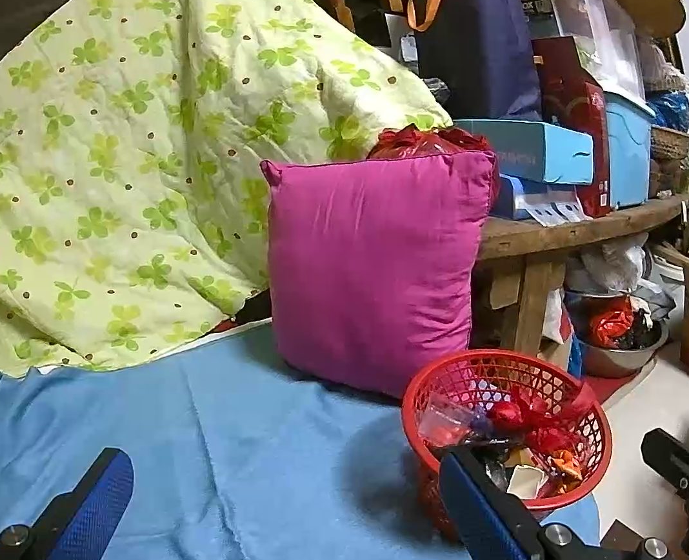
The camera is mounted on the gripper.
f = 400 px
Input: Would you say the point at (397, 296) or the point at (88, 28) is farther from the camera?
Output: the point at (88, 28)
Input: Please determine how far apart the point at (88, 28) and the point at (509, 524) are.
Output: 137.2cm
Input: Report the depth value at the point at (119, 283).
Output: 94.6cm
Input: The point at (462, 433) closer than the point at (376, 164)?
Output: yes
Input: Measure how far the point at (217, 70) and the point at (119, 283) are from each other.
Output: 61.6cm
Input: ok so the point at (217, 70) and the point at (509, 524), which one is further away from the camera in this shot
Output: the point at (217, 70)
